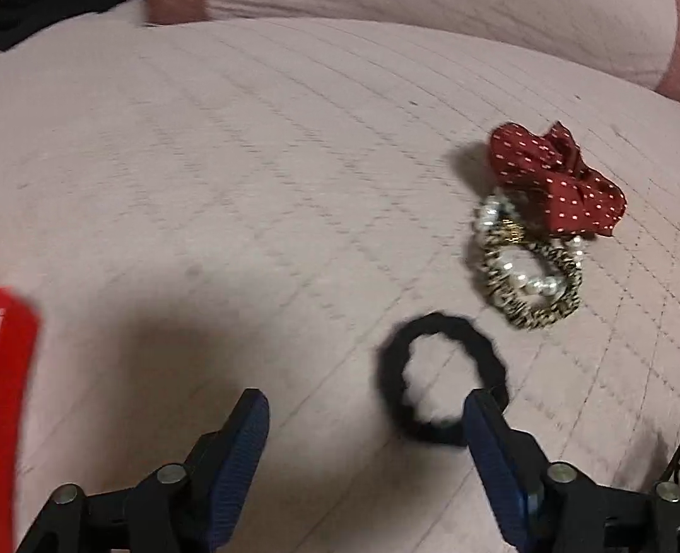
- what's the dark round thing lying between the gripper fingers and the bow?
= It looks like a black hair tie.
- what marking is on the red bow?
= It has small white dots all over it.
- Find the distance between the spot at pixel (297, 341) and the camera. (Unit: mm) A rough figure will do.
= 157
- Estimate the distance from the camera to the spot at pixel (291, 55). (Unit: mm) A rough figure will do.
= 284
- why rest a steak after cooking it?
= Resting lets the juices settle so less runs out when you cut it.
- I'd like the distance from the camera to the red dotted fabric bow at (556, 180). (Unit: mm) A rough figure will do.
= 167
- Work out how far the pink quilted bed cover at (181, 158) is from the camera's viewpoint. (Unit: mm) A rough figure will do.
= 210
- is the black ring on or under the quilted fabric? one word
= On
